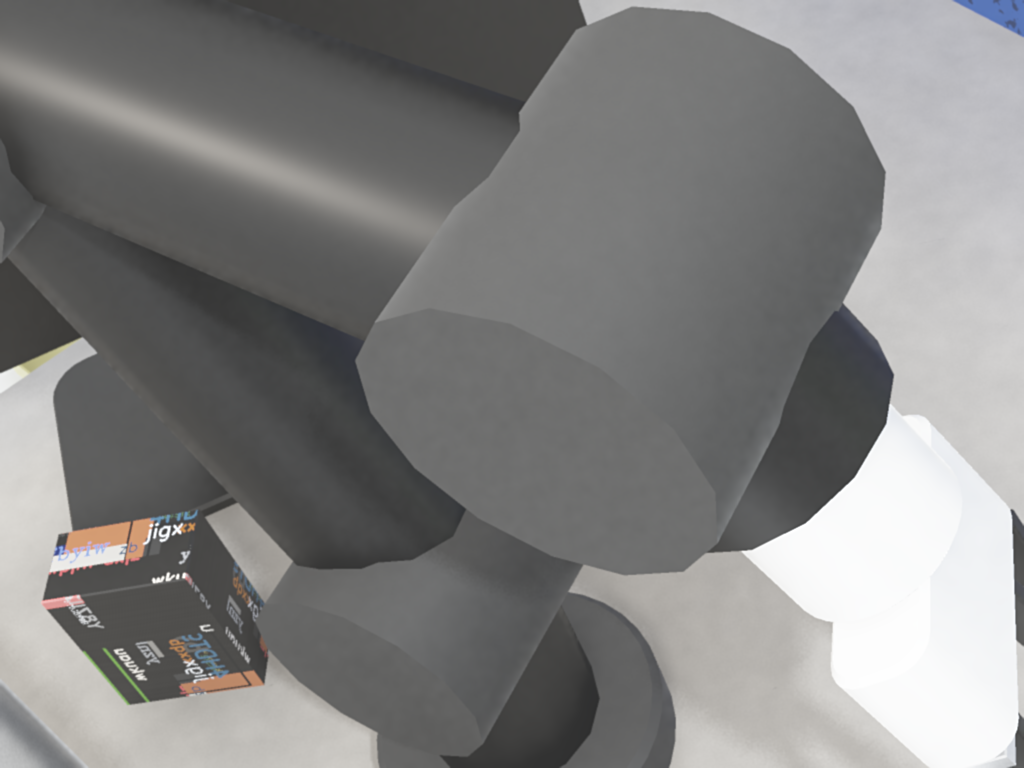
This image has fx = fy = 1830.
Which has more distance from the camera: point (228, 331) or the box at (158, 608)? box at (158, 608)
What's the depth to point (606, 54)? Use cm. 49.9
How far is point (103, 644) to the box at (158, 608)? Use cm. 4.7
which is deeper point (103, 644) or point (550, 266) point (103, 644)
